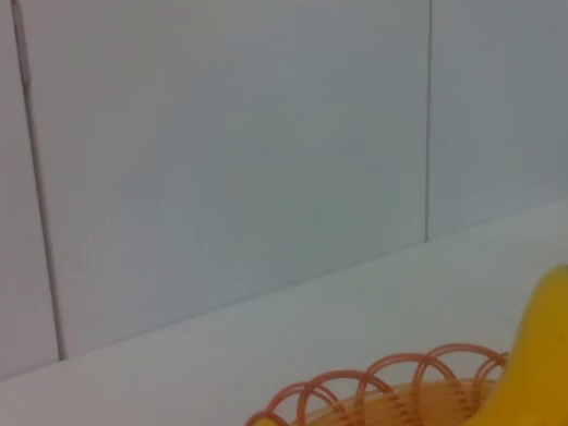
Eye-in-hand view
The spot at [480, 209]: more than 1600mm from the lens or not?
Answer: no
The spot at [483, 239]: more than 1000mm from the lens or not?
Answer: no
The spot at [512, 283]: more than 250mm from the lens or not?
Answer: yes
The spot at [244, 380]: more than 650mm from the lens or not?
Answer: no
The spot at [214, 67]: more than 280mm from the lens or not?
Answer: yes
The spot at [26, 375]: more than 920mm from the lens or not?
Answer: no
